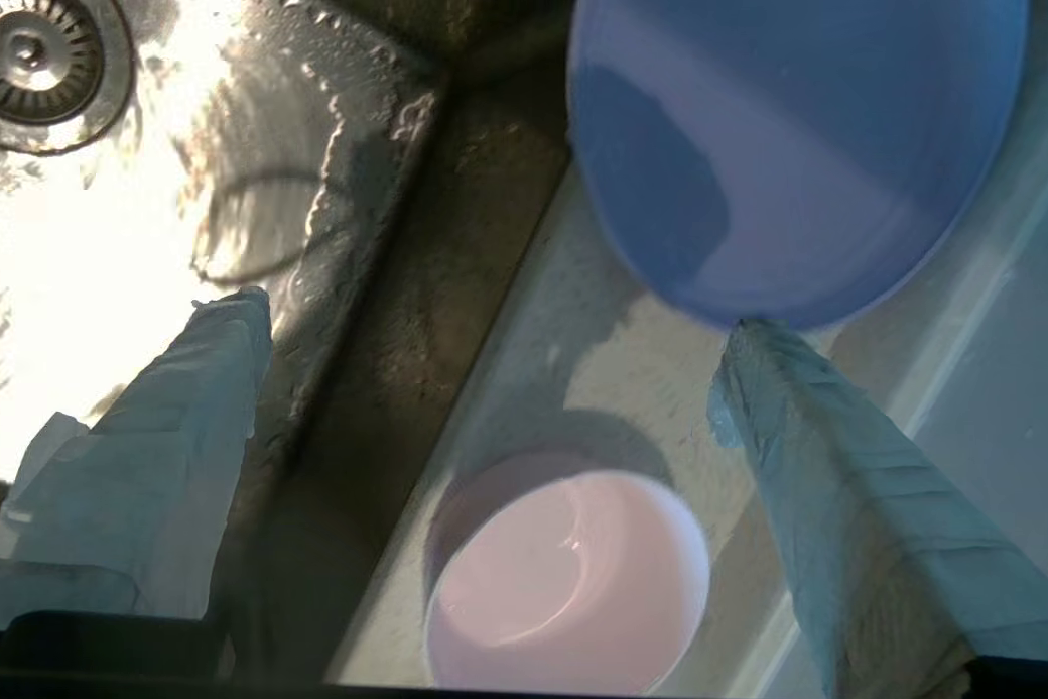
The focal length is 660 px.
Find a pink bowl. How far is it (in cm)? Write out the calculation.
Pixel: (570, 586)
Edges: (440, 575), (709, 586)
Span in the image = √((709 - 440)² + (586 - 575)²) = 269 px
Actual span ≈ 11.7 cm
Depth = focal length · actual span / span in the image = 660 · 11.7 / 269 = 28.7 cm
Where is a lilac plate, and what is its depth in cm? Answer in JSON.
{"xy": [797, 147], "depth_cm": 26.0}
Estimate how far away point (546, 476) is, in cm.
27.3
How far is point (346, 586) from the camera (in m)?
0.32
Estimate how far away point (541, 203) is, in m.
0.28
